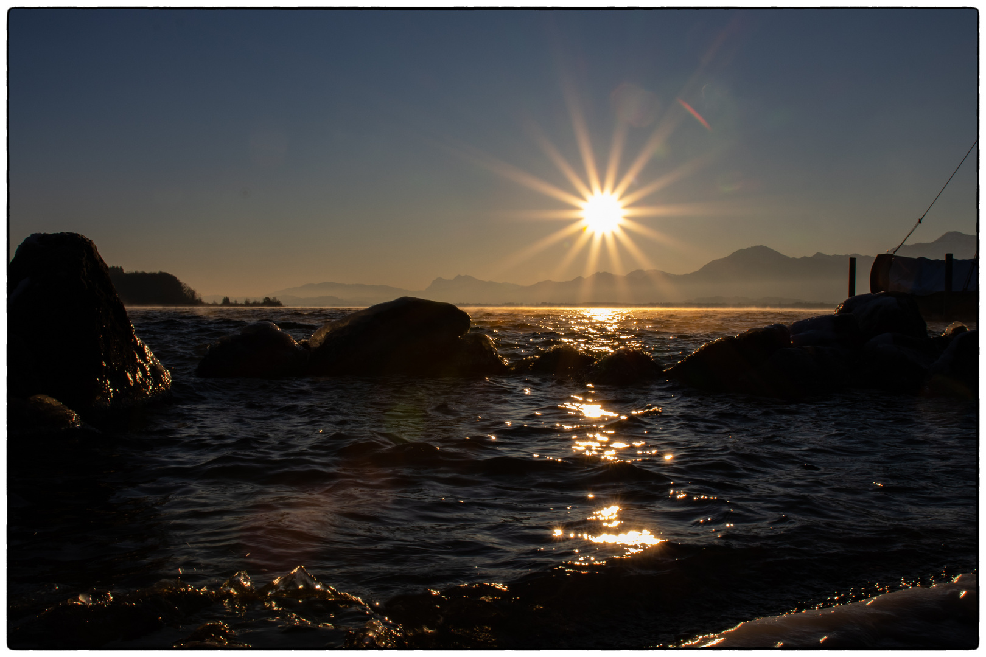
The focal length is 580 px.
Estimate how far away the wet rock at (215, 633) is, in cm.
233.2
